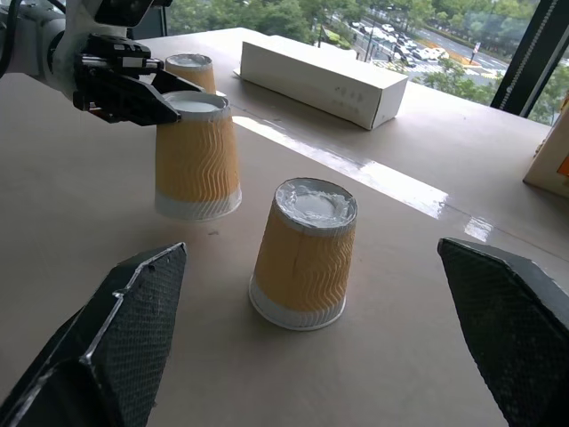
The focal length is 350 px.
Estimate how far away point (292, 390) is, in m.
0.21
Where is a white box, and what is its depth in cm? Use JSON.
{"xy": [360, 92], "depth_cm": 50.1}
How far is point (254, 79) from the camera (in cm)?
61.6
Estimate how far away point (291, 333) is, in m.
0.23
